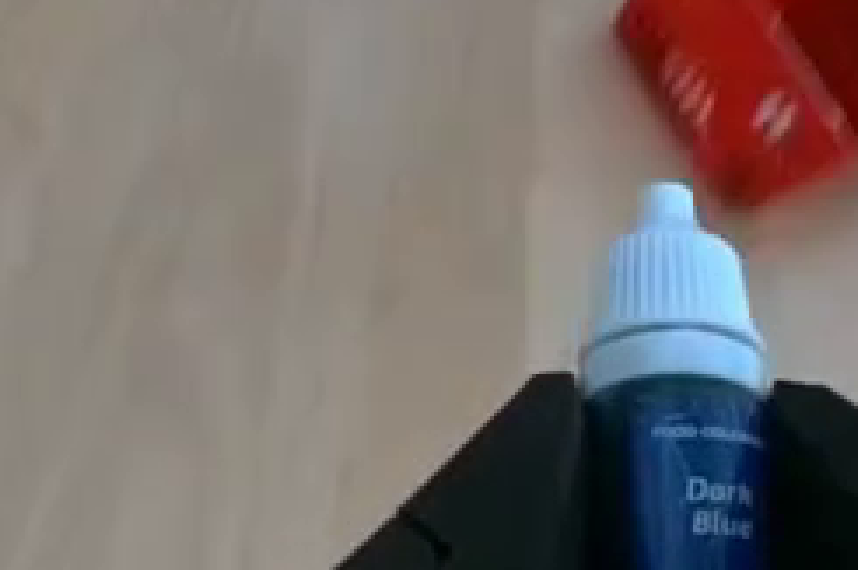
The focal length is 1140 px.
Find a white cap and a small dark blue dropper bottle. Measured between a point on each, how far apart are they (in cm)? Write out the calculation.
White cap: at (674, 281), depth ~ 10.5 cm
Small dark blue dropper bottle: at (681, 508), depth ~ 9.1 cm
Offset in the image plane ~ 1.8 cm
Depth offset = 10.5 - 9.1 = 1.4 cm
Total distance = sqrt(offset in the image plane**2 + depth offset**2) = sqrt(1.8**2 + 1.4**2) = 2.3 cm
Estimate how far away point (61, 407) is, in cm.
19.9
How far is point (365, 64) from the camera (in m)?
0.315
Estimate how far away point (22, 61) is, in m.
0.234
